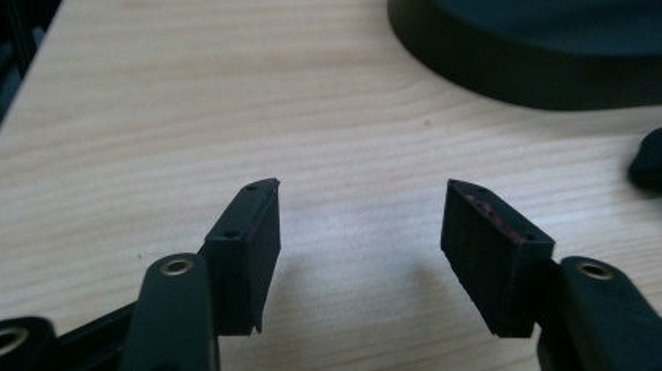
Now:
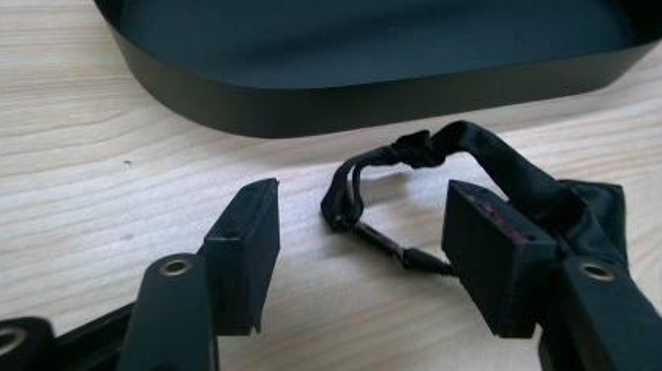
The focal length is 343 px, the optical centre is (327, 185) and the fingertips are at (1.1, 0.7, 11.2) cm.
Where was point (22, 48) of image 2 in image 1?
[317, 34]
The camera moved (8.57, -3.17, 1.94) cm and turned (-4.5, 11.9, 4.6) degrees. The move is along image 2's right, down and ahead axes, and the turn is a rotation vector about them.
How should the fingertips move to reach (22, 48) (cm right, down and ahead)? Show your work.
Same point in image 1: (317, 34)
Lens distortion: small
Corrected for the turn = (317, 34) rotated by (4.5, -11.9, -4.6) degrees = (228, -1)
Disparity in x = 228 - 22 = 206 px
Pixels from centre = 228 - 327 = -99 px
Depth = (focal length · move right - pixels from centre · move ahead) / disparity = (343 · 8.57 - (-99) · 1.94) / 206 = (2939.51 - (-192.06)) / 206 = 3131.57 / 206 = 15.2 cm
Right of the camera ≈ -13.6 cm
Down from the camera ≈ -6.2 cm
Offset = (right, down, depth) - fingertips = (-13.6, -6.2, 15.2) - (1.1, 0.7, 11.2) = (-14.7, -6.9, 4.0) cm
Between the fingers? no
